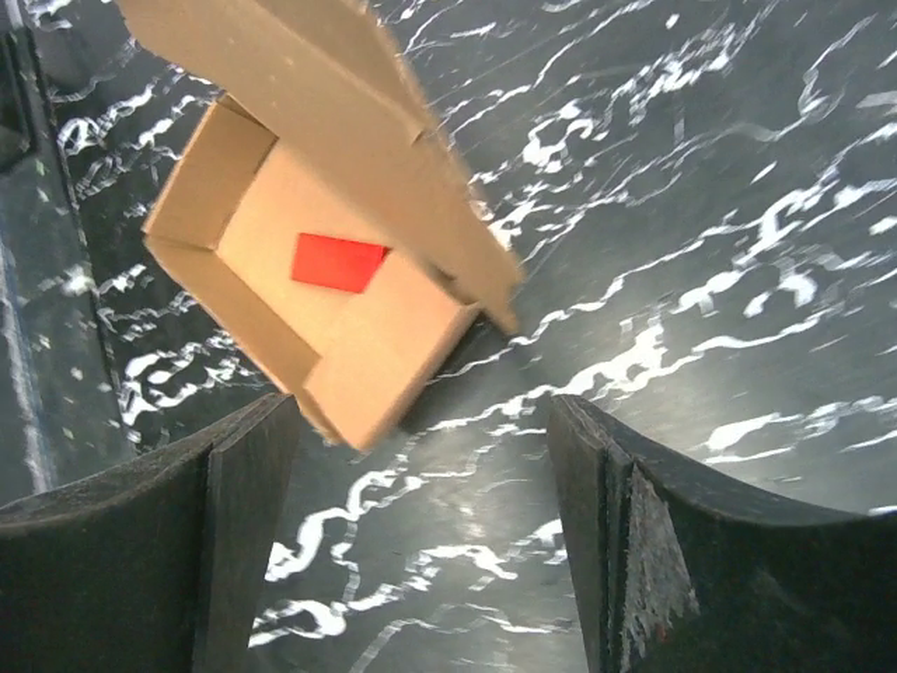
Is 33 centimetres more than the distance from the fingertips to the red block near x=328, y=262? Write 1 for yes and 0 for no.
1

